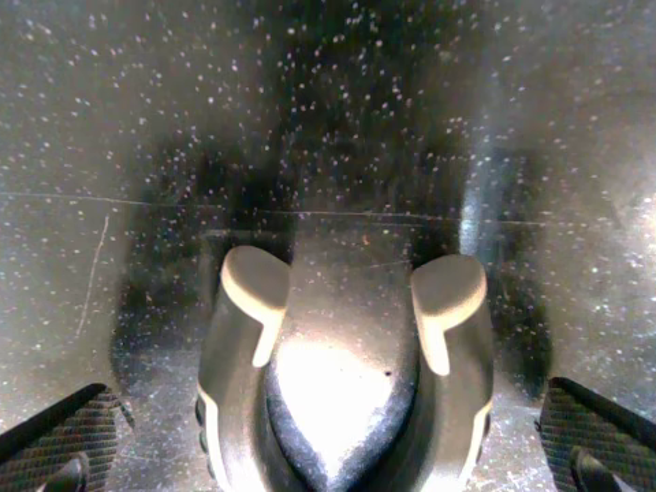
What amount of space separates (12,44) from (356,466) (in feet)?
0.37

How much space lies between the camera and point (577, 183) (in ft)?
0.26

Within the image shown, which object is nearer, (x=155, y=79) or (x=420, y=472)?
(x=155, y=79)

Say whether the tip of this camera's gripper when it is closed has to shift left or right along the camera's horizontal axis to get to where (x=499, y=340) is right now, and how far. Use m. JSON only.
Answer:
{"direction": "right", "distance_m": 0.039}

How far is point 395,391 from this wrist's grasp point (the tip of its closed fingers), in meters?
0.02

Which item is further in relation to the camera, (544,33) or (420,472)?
(420,472)

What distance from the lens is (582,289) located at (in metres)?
0.09

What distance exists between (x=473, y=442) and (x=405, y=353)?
22mm

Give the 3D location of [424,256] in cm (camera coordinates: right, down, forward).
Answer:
(1.9, 0.2, 8.6)

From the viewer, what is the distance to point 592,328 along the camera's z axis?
0.308 feet

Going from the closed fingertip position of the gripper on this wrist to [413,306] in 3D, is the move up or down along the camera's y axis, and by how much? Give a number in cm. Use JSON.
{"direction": "up", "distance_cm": 2.4}

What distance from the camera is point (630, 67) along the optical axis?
7.2cm

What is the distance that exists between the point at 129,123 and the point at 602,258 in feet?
0.30

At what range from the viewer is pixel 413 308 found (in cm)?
9.1

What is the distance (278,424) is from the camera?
0.343 feet

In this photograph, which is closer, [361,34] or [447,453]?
[361,34]

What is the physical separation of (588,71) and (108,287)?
0.10 meters

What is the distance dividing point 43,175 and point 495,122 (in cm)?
8.0

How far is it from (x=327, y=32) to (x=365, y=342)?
0.198 ft

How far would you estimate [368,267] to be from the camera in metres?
0.09

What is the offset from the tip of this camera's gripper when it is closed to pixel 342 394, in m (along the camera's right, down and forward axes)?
(0.005, -0.002, 0.005)

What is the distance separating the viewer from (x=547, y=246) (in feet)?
0.28

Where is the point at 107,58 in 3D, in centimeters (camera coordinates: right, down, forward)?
(-3.6, -3.0, 7.0)

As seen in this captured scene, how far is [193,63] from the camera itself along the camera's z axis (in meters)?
0.07

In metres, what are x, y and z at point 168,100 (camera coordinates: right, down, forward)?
(-0.027, -0.024, 0.073)
